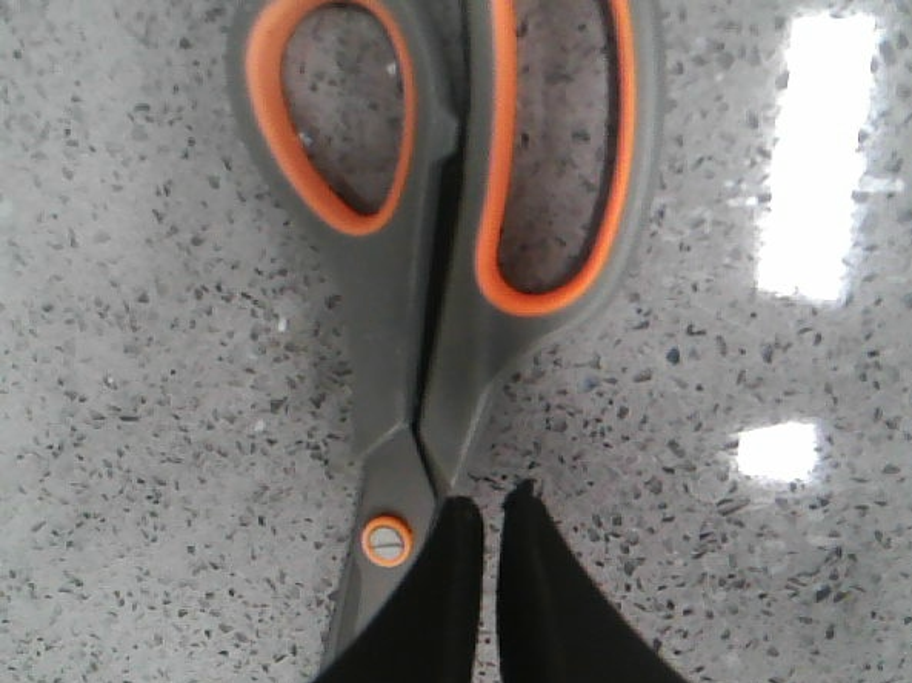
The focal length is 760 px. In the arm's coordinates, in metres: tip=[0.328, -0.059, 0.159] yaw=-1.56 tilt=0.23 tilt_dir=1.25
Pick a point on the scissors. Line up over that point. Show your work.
Scissors: pixel (439, 323)
Going straight down, the gripper lands at: (531, 448)
Error right in the image ≈ -0.018 m
Error up in the image ≈ 0.026 m
Image right, in the arm's axes = (cos(yaw), sin(yaw)) = (cos(-1.56), sin(-1.56)) = (0.011, -1.000)
Image up, in the arm's axes = (-sin(yaw), cos(yaw)) = (1.000, 0.011)
Move = error right * image right + error up * image up = -0.018 * (0.011, -1.000) + 0.026 * (1.000, 0.011) = (0.026, 0.018) m
Goal = tip + move = (0.328, -0.059) + (0.026, 0.018) = (0.354, -0.041) m
Length of the move = sqrt(0.026^2 + 0.018^2) = 0.032 m
Already lined up (within 0.02 m)? 0.032 >= 0.02, so no
